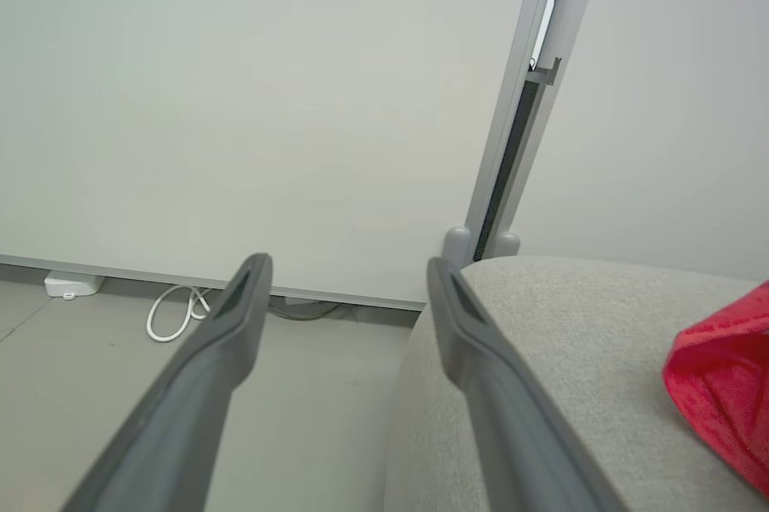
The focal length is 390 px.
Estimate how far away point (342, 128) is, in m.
0.567
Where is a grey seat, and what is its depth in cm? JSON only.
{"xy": [591, 317], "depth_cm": 27.4}
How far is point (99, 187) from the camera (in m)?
0.639
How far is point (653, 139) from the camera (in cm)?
54.1
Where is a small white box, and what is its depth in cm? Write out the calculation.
Pixel: (67, 285)
Opposite edges: (44, 283), (98, 289)
Size in pixels = √((98 − 44)² + (289 − 283)²) = 54 px
True size ≈ 9.7 cm
Depth = focal length × true size ÷ size in pixels = 390 × 9.7 ÷ 54 = 70.1 cm
